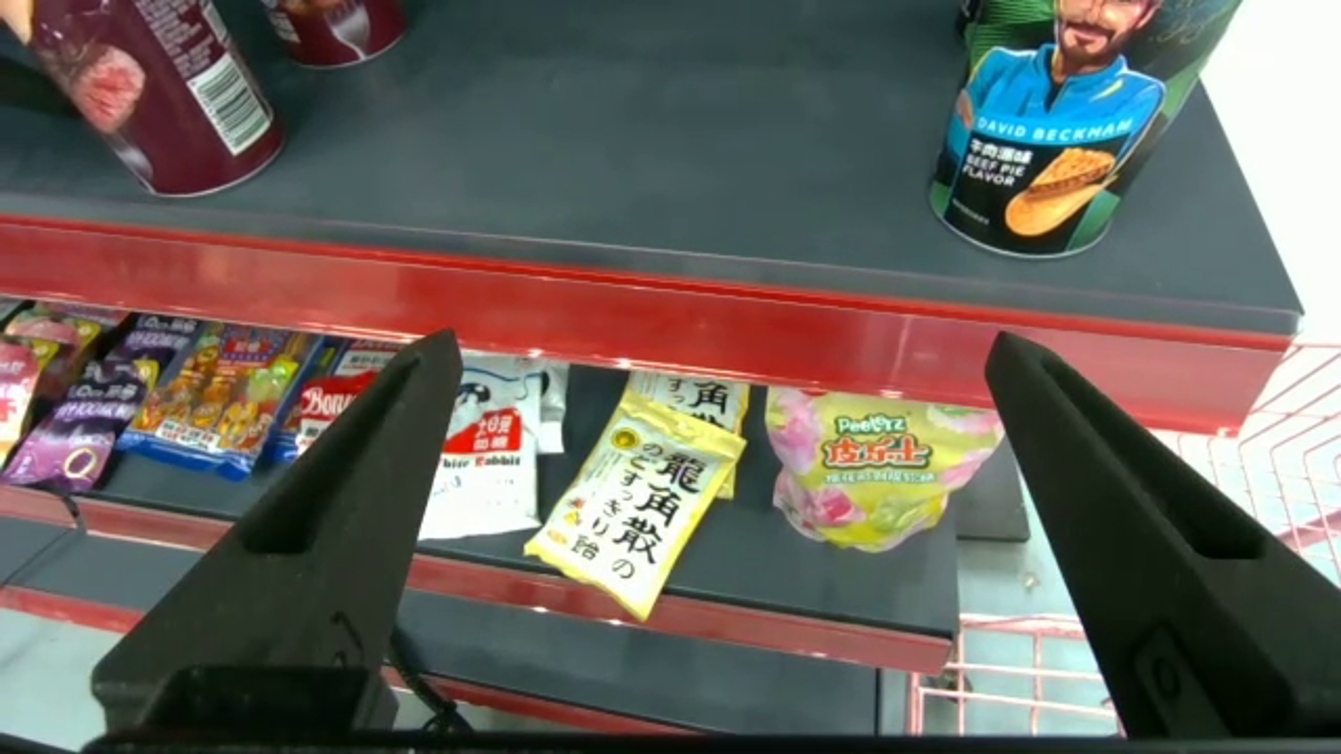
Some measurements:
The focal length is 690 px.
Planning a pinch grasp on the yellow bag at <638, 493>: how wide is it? Approximately 12.7 centimeters.
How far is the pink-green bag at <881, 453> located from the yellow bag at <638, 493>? Close to 23.8 centimeters.
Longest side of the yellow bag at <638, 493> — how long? It's about 18.7 centimeters long.
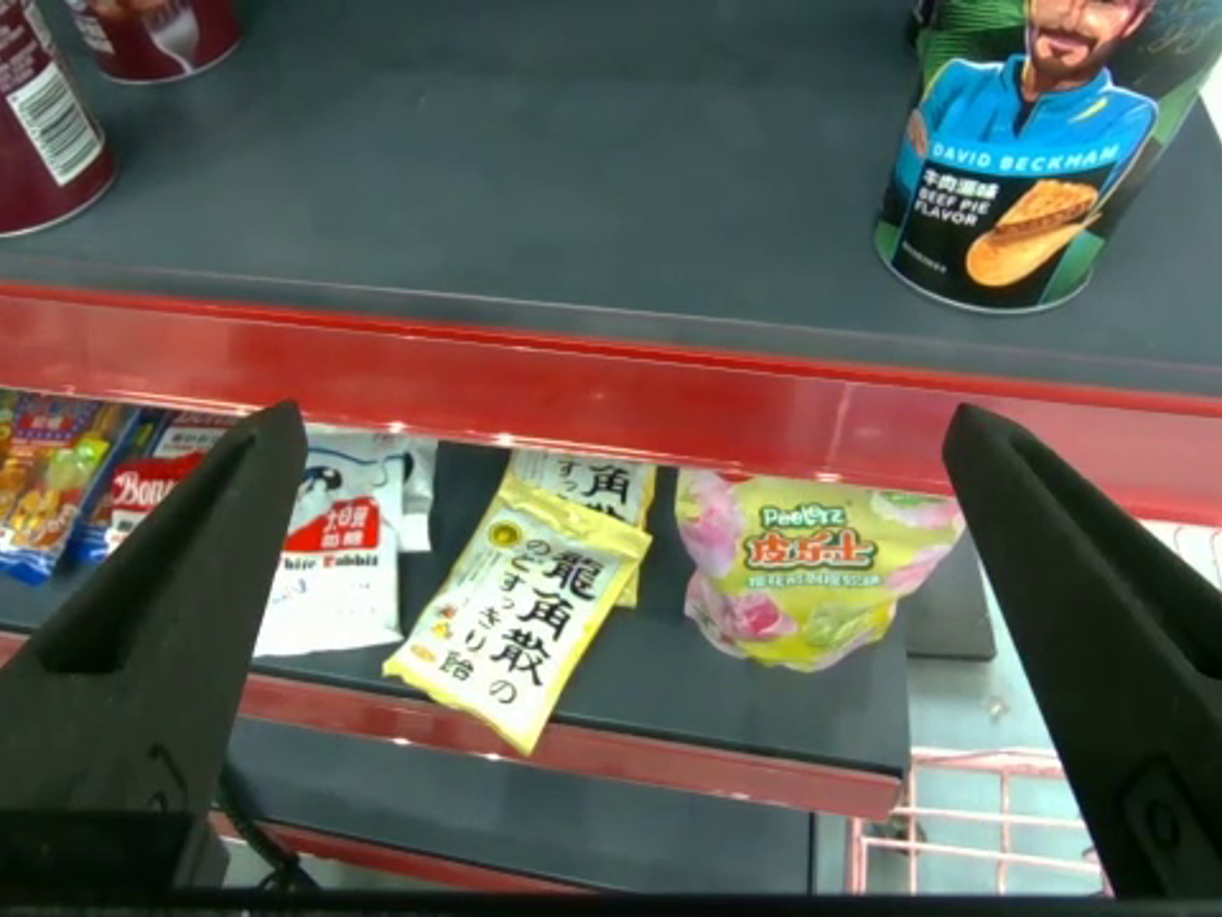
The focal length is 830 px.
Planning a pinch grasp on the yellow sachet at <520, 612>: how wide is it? Approximately 12.4 centimeters.
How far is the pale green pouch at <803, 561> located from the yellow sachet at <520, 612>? Close to 22.5 centimeters.
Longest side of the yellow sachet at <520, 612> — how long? It's about 18.5 centimeters long.
